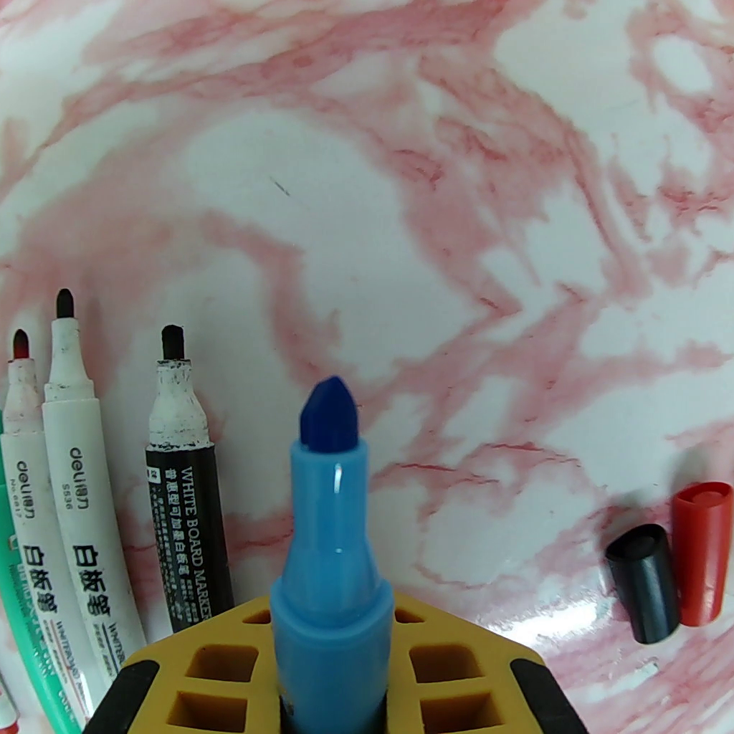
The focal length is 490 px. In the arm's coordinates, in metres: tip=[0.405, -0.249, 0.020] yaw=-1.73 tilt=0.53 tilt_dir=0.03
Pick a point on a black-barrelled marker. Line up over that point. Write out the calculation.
Black-barrelled marker: at (183, 502)
Where the gripper would land: (312, 571)
Gap right in the image ≈ -0.024 m
Gap up in the image ≈ 0.018 m
Image right, in the arm's axes = (cos(yaw), sin(yaw)) = (cos(-1.73), sin(-1.73)) = (-0.159, -0.987)
Image up, in the arm's axes = (-sin(yaw), cos(yaw)) = (0.987, -0.159)
Move = gap right * image right + gap up * image up = -0.024 * (-0.159, -0.987) + 0.018 * (0.987, -0.159) = (0.022, 0.021) m
New position = tip + move = (0.405, -0.249) + (0.022, 0.021) = (0.427, -0.228) m
Length of the move = sqrt(0.022^2 + 0.021^2) = 0.030 m
Lined up before moving (within 0.02 m)? 0.030 >= 0.02, so no
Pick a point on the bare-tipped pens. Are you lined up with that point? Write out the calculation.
Bare-tipped pens: at (72, 466)
Where the gripper would land: (312, 571)
Gap right in the image ≈ -0.051 m
Gap up in the image ≈ 0.024 m
Image right, in the arm's axes = (cos(yaw), sin(yaw)) = (cos(-1.73), sin(-1.73)) = (-0.159, -0.987)
Image up, in the arm's axes = (-sin(yaw), cos(yaw)) = (0.987, -0.159)
Move = gap right * image right + gap up * image up = -0.051 * (-0.159, -0.987) + 0.024 * (0.987, -0.159) = (0.032, 0.047) m
New position = tip + move = (0.405, -0.249) + (0.032, 0.047) = (0.437, -0.202) m
Length of the move = sqrt(0.032^2 + 0.047^2) = 0.057 m
Lined up (within 0.02 m)? 0.057 >= 0.02, so no
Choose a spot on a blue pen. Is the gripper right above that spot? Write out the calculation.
Blue pen: at (327, 545)
Where the gripper would land: (312, 571)
Gap right in the image ≈ 0.008 m
Gap up in the image ≈ 0.026 m
Image right, in the arm's axes = (cos(yaw), sin(yaw)) = (cos(-1.73), sin(-1.73)) = (-0.159, -0.987)
Image up, in the arm's axes = (-sin(yaw), cos(yaw)) = (0.987, -0.159)
Move = gap right * image right + gap up * image up = 0.008 * (-0.159, -0.987) + 0.026 * (0.987, -0.159) = (0.024, -0.012) m
New position = tip + move = (0.405, -0.249) + (0.024, -0.012) = (0.429, -0.261) m
Length of the move = sqrt(0.024^2 + (-0.012)^2) = 0.027 m
Lined up (within 0.02 m)? 0.027 >= 0.02, so no
